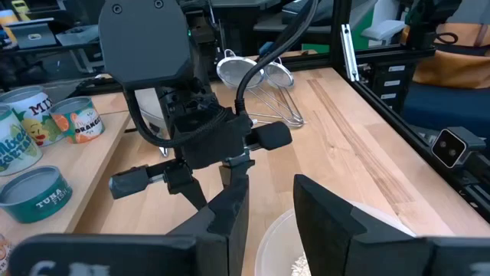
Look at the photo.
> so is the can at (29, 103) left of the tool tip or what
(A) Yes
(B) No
(A)
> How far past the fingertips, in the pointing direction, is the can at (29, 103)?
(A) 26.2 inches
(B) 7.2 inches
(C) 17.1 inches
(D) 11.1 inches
(D)
